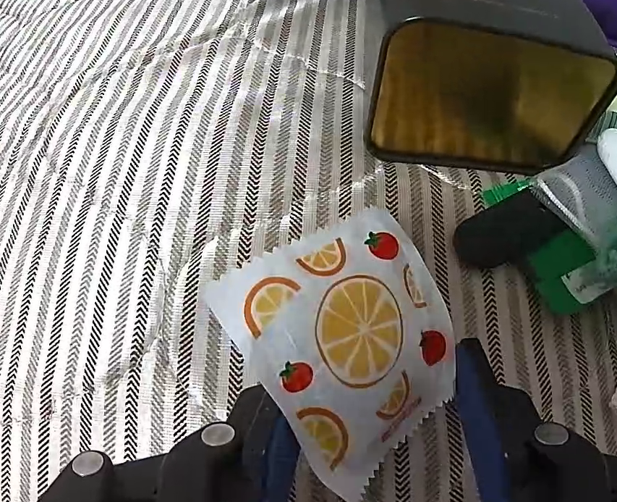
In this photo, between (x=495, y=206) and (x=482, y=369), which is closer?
(x=482, y=369)

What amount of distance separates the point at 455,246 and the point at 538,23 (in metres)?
0.077

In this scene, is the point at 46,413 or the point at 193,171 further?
the point at 193,171

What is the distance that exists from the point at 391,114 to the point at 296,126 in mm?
42

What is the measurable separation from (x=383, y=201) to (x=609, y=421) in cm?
11.0

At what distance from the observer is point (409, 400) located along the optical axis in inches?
4.16

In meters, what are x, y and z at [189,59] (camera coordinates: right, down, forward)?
(-0.057, -0.086, 0.186)

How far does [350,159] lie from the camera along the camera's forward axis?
0.516ft

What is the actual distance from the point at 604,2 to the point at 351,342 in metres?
0.239

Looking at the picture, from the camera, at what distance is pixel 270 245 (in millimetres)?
144

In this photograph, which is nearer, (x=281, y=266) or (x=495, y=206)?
(x=281, y=266)

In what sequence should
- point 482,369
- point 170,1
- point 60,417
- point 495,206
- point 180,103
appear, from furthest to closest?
point 170,1
point 180,103
point 495,206
point 60,417
point 482,369

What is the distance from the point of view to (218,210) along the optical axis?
149 millimetres

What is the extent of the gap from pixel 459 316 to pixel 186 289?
0.283ft

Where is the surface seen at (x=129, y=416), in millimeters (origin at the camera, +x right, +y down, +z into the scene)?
(-55, 49, 119)

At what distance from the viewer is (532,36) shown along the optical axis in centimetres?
10.3

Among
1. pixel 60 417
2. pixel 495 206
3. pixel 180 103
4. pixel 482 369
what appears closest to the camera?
pixel 482 369

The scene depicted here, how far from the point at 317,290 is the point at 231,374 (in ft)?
0.147

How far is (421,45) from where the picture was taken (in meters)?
0.111

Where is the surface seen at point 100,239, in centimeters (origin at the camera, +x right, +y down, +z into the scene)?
(-7.4, -0.3, 14.4)

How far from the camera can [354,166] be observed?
156 millimetres

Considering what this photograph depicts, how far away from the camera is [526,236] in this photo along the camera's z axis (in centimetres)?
13.7

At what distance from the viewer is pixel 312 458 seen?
0.295 ft
